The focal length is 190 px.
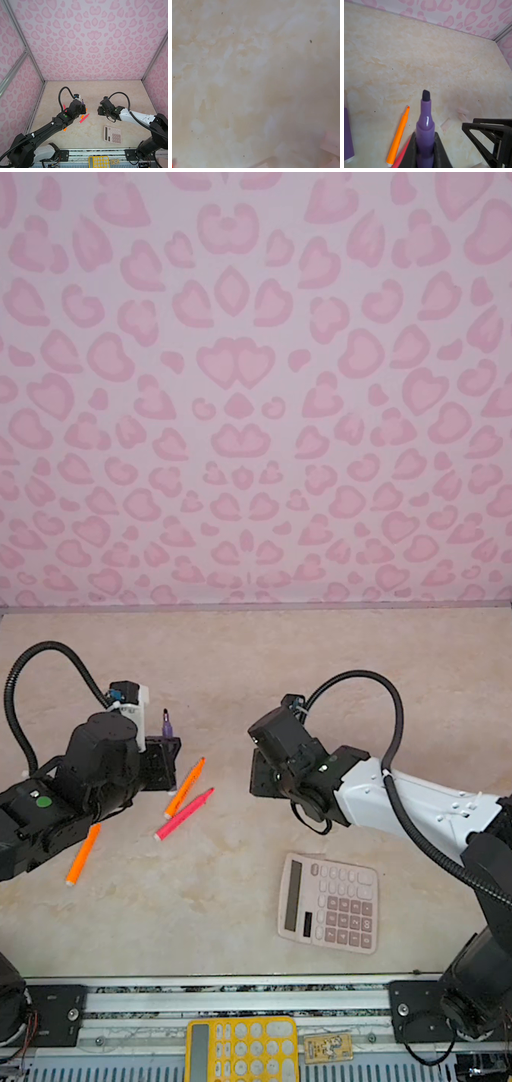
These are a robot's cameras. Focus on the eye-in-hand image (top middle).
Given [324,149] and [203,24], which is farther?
[203,24]

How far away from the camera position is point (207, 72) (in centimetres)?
20.0

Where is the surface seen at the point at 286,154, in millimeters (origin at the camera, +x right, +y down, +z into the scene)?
(27, 59, 163)

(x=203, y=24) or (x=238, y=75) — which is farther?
(x=203, y=24)

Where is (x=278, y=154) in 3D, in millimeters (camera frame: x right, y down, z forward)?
(20, 60, 164)

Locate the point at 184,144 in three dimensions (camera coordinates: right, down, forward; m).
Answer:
(-0.076, 0.060, 0.186)

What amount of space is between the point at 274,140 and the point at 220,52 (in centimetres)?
10.3

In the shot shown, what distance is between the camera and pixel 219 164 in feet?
0.568

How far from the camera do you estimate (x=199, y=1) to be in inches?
8.84

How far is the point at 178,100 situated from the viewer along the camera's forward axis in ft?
0.658

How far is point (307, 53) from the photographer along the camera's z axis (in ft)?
0.594

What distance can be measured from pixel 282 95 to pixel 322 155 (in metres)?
0.059

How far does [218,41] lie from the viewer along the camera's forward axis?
20.6cm

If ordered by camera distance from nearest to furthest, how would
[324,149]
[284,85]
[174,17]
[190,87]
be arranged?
[324,149]
[284,85]
[190,87]
[174,17]

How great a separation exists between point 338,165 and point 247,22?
152 millimetres

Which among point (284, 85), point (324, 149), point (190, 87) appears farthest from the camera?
point (190, 87)

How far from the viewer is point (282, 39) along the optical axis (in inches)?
7.49

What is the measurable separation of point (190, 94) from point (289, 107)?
0.106 meters

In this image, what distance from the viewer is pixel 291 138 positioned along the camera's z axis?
16.5 centimetres

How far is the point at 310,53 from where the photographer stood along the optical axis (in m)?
0.180

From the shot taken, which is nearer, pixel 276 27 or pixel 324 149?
pixel 324 149

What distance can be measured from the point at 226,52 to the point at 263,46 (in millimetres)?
39

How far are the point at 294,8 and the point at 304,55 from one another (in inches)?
1.78
